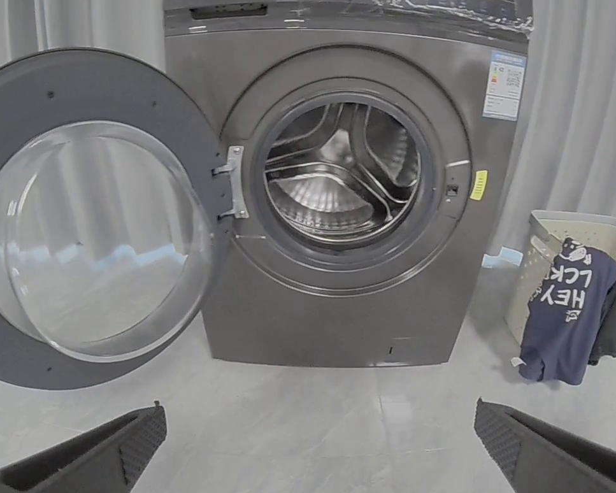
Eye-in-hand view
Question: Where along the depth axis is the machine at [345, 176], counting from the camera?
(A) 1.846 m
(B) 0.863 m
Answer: (B) 0.863 m

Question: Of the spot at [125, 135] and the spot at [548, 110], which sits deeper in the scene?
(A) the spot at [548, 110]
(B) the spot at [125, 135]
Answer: (A) the spot at [548, 110]

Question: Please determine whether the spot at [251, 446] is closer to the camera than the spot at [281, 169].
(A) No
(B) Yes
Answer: (B) Yes

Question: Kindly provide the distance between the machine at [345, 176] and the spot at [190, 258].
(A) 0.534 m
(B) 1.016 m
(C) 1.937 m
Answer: (A) 0.534 m

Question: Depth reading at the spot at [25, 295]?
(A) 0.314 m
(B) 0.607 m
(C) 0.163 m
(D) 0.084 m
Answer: (A) 0.314 m

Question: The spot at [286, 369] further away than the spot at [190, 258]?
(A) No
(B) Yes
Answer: (B) Yes

